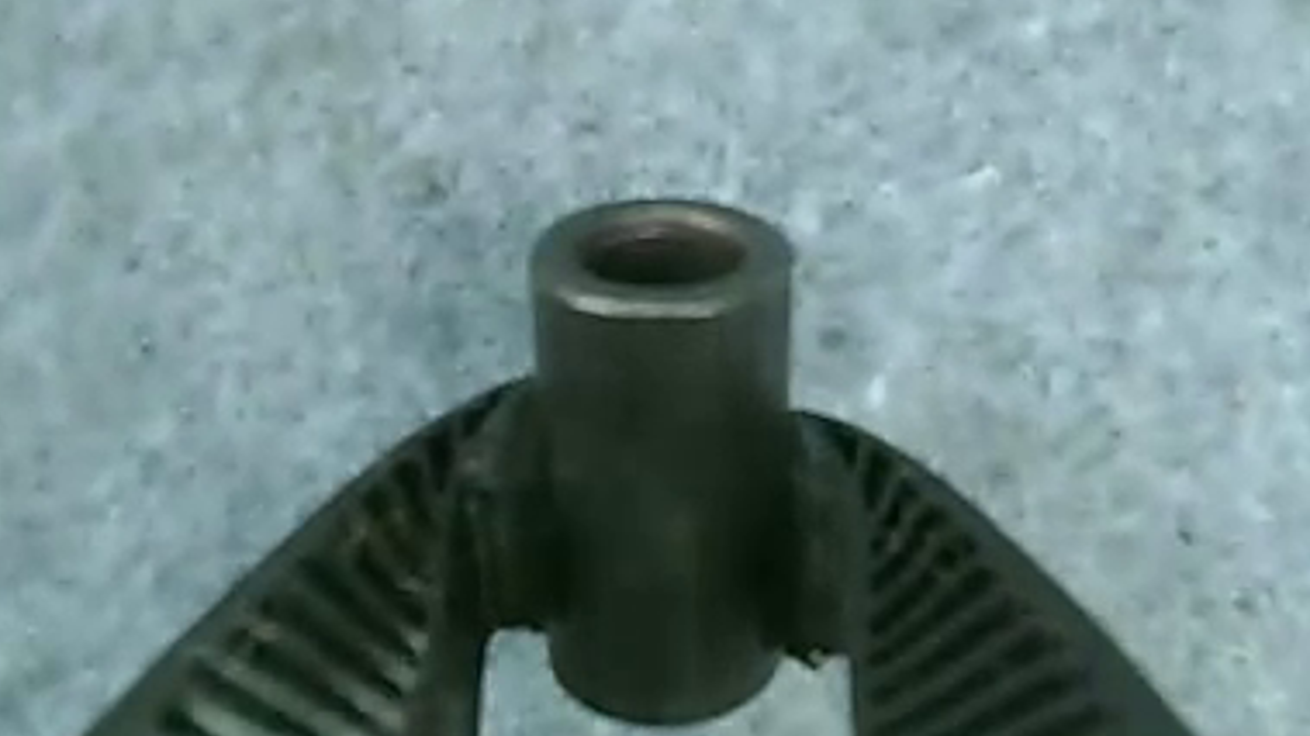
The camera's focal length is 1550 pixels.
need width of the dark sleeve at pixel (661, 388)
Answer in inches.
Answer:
0.7 inches
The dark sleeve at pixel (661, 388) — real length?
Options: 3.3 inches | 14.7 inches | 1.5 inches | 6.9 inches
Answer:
1.5 inches
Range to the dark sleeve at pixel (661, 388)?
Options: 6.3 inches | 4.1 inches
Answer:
4.1 inches
